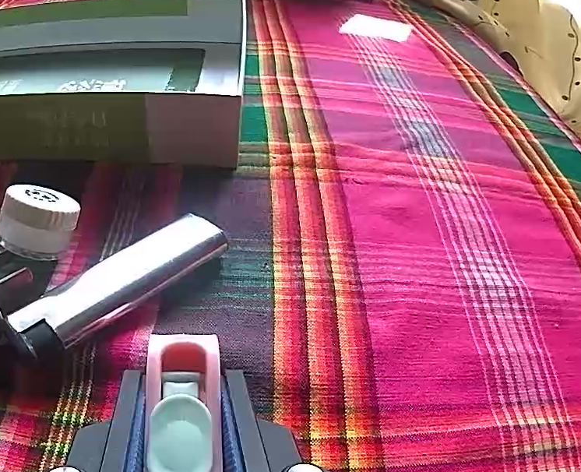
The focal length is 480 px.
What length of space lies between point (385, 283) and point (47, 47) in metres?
0.280

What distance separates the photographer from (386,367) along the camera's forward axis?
143 millimetres

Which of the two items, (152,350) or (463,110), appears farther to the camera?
(463,110)

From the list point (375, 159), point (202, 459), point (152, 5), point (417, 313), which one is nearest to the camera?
point (202, 459)

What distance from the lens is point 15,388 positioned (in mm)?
117

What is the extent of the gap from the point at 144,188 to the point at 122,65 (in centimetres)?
13.0

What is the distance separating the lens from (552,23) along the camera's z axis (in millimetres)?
465

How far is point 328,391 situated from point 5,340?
10.1cm

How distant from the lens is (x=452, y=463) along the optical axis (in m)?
0.121

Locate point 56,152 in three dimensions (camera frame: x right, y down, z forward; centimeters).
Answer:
(-10.2, -3.9, 19.3)

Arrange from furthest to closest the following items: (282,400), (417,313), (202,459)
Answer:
1. (417,313)
2. (282,400)
3. (202,459)

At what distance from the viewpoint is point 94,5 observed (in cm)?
27.8

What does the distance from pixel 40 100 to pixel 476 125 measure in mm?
237

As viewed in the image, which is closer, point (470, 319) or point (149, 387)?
point (149, 387)

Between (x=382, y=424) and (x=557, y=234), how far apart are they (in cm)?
14.1

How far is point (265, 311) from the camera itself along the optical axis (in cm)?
15.2

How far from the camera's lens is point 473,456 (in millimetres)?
123

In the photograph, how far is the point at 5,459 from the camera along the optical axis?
10.1cm

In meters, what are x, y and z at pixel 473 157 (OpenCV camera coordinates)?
(0.100, -0.042, 0.243)

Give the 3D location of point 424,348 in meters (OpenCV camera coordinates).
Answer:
(0.045, 0.035, 0.150)

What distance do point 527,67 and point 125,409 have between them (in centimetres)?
55.8

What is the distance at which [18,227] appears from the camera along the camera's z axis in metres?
0.137

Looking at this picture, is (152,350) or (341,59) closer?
(152,350)
